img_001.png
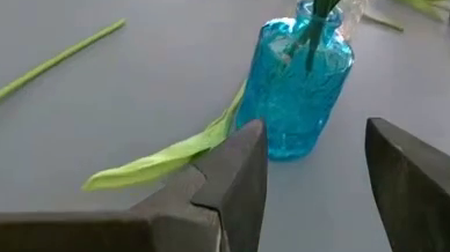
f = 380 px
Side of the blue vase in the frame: right.
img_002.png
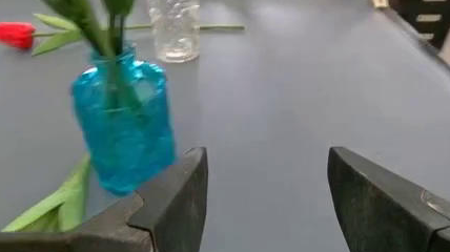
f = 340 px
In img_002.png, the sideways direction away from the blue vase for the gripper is right.
